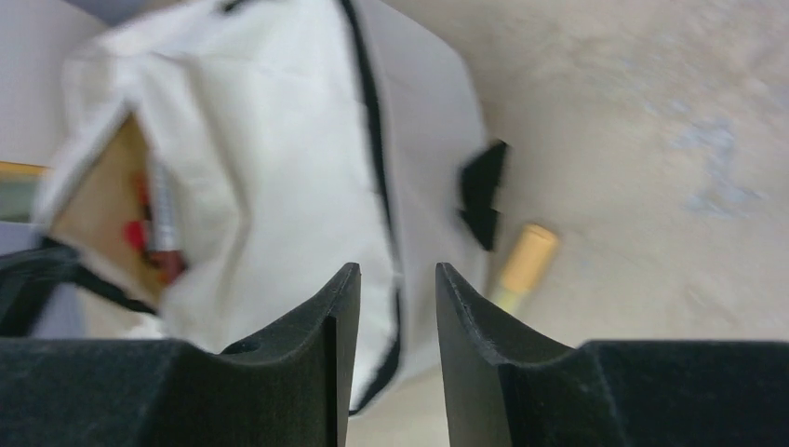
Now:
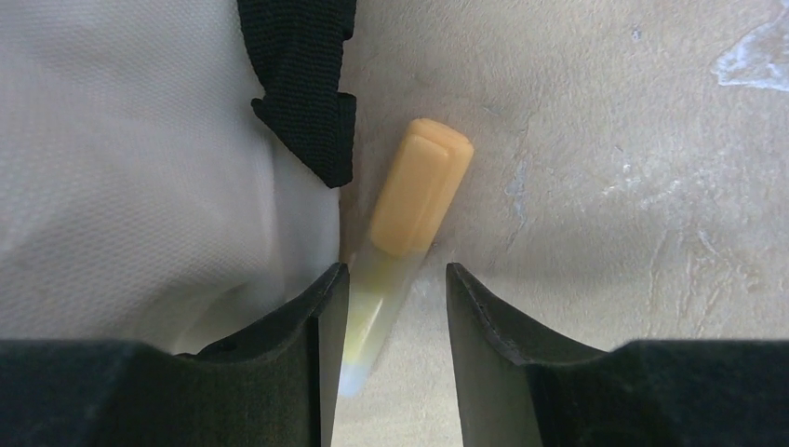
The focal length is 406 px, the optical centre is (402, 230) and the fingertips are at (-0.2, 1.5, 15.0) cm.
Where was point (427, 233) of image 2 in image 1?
[532, 281]
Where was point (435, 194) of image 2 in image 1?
[537, 260]
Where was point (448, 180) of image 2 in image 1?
[544, 254]
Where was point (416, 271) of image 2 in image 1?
[526, 307]
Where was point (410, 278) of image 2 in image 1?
[523, 309]
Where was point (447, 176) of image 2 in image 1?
[544, 252]
